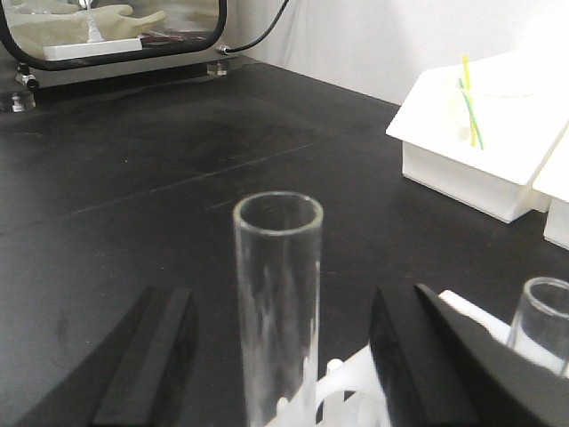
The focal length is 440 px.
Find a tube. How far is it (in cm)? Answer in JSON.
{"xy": [276, 258], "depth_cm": 10.8}
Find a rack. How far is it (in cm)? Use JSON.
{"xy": [356, 378], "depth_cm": 15.7}
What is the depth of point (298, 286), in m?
0.112
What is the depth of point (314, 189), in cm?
51.5
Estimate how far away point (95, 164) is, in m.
0.565
